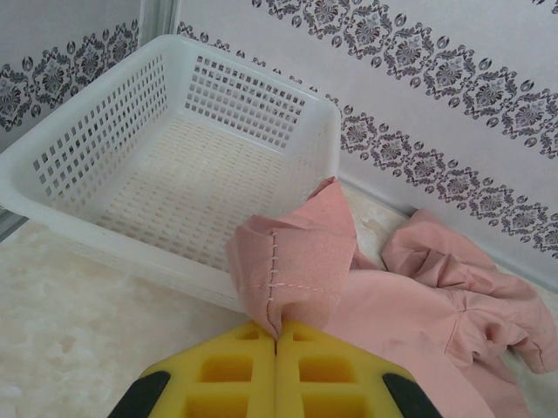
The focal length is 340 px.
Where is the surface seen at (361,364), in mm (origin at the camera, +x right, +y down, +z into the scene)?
(17, 30, 67)

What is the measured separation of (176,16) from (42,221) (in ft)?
1.289

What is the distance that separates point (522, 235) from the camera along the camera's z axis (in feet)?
1.814

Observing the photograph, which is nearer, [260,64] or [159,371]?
[159,371]

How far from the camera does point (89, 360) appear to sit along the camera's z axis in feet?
0.907

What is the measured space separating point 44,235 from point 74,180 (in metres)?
0.062

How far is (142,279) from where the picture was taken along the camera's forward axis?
336mm

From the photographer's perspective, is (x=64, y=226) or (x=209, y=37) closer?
(x=64, y=226)

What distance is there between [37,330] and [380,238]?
41.7 cm

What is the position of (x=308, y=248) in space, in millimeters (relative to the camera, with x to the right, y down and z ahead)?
(9, 10, 91)

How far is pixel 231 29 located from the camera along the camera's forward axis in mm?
486

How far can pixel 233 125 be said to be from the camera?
0.524 meters

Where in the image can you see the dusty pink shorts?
(410, 300)

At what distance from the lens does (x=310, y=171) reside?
42.2 cm

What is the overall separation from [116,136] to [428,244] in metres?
0.424

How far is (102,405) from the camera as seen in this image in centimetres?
26.0

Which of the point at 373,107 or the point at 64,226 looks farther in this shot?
the point at 373,107

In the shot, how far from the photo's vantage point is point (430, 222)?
0.498m
